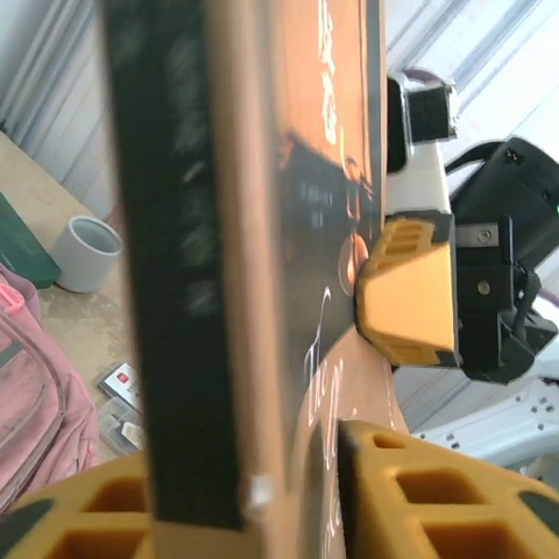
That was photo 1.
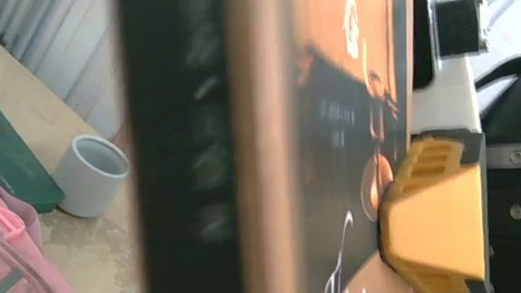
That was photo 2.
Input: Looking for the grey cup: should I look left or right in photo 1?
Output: left
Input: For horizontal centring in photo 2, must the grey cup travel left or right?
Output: right
